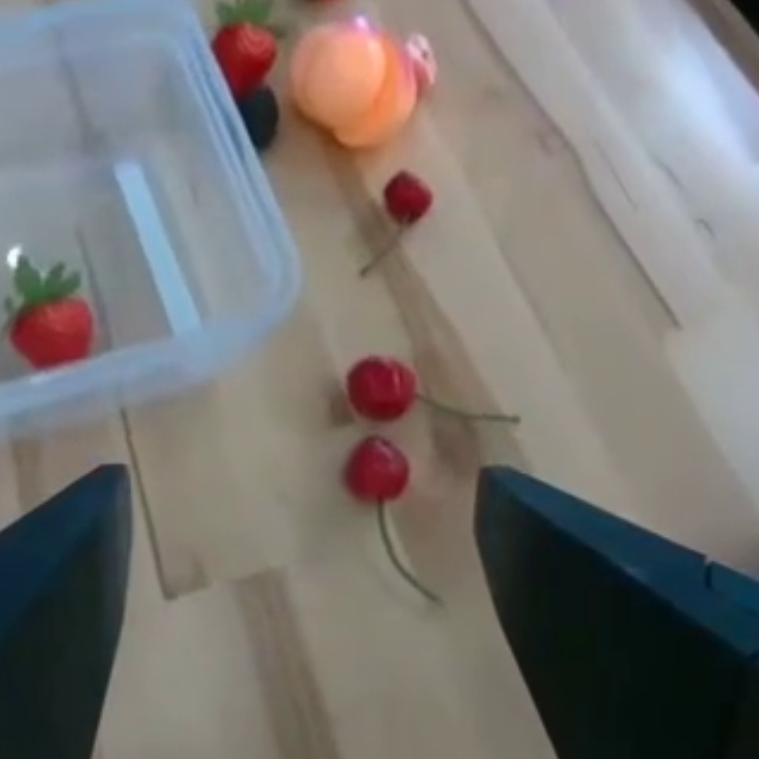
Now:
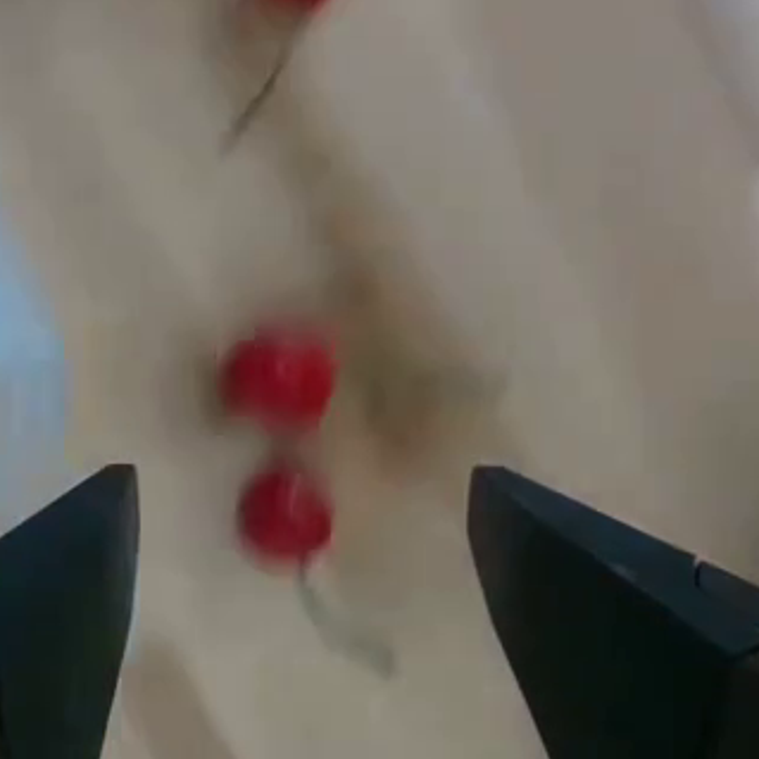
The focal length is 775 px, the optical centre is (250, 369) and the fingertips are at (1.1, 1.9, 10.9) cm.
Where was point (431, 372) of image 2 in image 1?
[472, 411]
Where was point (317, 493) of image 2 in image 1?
[399, 455]
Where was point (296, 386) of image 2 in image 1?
[389, 389]
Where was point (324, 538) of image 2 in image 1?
[399, 491]
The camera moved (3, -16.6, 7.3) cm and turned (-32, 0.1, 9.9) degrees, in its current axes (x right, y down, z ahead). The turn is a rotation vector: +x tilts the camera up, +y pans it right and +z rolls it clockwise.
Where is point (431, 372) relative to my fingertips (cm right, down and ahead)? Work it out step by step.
Same point in image 1: (472, 411)
Lens distortion: small
With the camera's turn undone = (472, 411) rotated by (32, -0.1, -9.9) degrees = (468, -105)
Disparity in y = -105 - 372 = -477 px
Pixels from centre = -105 - 369 = -474 px
Depth = (focal length × move down - pixels from centre × move ahead) / disparity = (775 × (-16.6) - (-474) × 7.3) / (-477) = (-12865 - (-3460.2)) / (-477) = -9404.8 / (-477) = 19.7 cm
Right of the camera = (x - centre x) × depth / focal length = (431 - 250) × 19.7 / 775 = 4.6 cm
Down from the camera = (y - centre y) × depth / focal length = (372 - 369) × 19.7 / 775 = 0.1 cm
From the fingertips = (right, down, depth) - fingertips = (4.6, 0.1, 19.7) - (1.1, 1.9, 10.9) = (3.5, -1.8, 8.8) cm
Between the fingers? no
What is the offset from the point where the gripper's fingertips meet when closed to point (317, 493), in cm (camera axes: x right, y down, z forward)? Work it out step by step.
Same point in image 1: (399, 455)
Lens distortion: small
With the camera's turn undone = (399, 455) rotated by (32, -0.1, -9.9) degrees = (387, -33)
Disparity in y = -33 - 493 = -526 px
Pixels from centre = -33 - 369 = -402 px
Depth = (focal length × move down - pixels from centre × move ahead) / disparity = (775 × (-16.6) - (-402) × 7.3) / (-526) = (-12865 - (-2934.6)) / (-526) = -9930.4 / (-526) = 18.9 cm
Right of the camera = (x - centre x) × depth / focal length = (317 - 250) × 18.9 / 775 = 1.6 cm
Down from the camera = (y - centre y) × depth / focal length = (493 - 369) × 18.9 / 775 = 3.0 cm
From the fingertips = (right, down, depth) - fingertips = (1.6, 3.0, 18.9) - (1.1, 1.9, 10.9) = (0.5, 1.1, 8.0) cm
Between the fingers? no
